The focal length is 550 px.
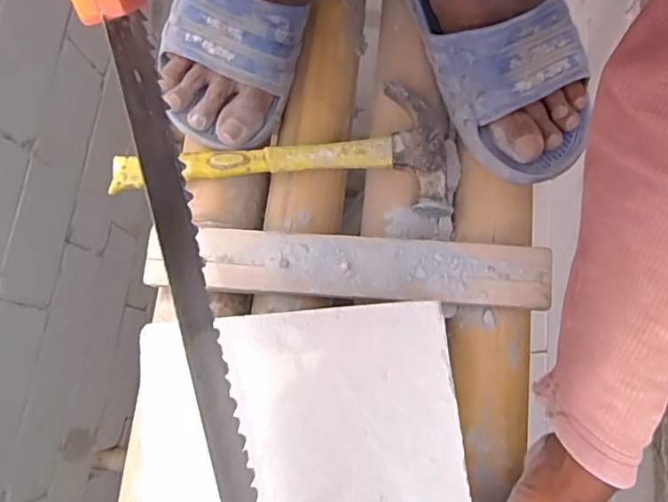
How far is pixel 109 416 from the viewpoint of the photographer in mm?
1673

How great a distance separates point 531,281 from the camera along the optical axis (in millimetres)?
406

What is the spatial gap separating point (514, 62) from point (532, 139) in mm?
60

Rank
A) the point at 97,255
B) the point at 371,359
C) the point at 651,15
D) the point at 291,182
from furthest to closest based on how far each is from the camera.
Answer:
the point at 97,255, the point at 291,182, the point at 371,359, the point at 651,15

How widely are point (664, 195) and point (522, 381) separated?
0.202m

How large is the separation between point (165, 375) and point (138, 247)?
1366 millimetres

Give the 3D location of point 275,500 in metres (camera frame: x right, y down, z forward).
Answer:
(-0.035, 0.150, 0.348)

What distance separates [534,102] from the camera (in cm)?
42.5

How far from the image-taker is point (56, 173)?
1232mm

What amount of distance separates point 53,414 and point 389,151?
124.3 cm

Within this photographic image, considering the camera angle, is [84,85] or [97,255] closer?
[84,85]

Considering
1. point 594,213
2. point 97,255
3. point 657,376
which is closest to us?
point 657,376

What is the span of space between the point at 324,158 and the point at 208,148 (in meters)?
0.096

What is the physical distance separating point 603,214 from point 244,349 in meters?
0.235

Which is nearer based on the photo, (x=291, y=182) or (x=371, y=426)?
(x=371, y=426)

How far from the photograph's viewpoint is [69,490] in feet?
4.881

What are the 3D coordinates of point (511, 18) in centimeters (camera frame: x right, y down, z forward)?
(13.4, -17.5, 40.2)

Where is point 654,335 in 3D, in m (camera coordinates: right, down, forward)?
(0.165, 0.043, 0.281)

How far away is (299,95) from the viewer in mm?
483

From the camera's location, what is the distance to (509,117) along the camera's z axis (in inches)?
16.69

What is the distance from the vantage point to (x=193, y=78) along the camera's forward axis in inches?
17.89

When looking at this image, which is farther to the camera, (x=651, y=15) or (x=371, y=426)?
(x=371, y=426)

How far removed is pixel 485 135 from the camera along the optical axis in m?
0.433
